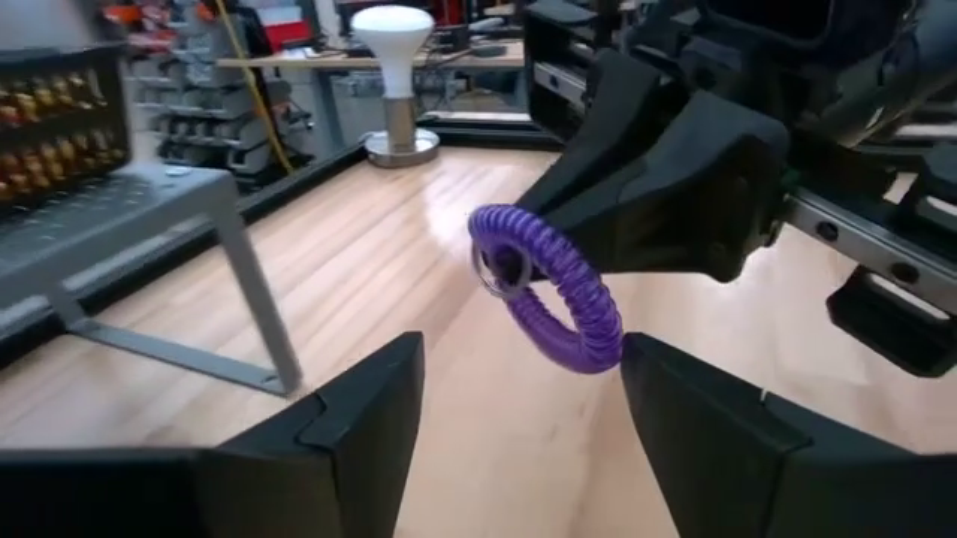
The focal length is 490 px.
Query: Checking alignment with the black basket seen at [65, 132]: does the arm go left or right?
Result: Easy: left.
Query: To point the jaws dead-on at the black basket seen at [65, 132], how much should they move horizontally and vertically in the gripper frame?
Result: It's 18.5 cm to the left and 4.3 cm up.
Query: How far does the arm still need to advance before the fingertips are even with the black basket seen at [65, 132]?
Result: 11.1 cm ahead.
